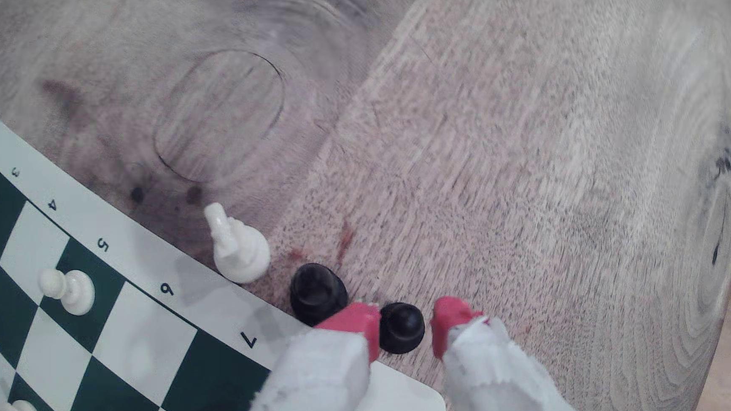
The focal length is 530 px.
The spot at (649, 237) is how far from the camera?
=> 19.8 cm
Find the depth of the spot at (213, 124).
=> 20.9 cm
What's the camera's distance to the spot at (111, 92)?
=> 21.5 cm
What distance separates the spot at (167, 197) from the camera?
=> 19.9 cm
How far is the spot at (227, 56) from me, looking through this camera?
=> 22.1 cm
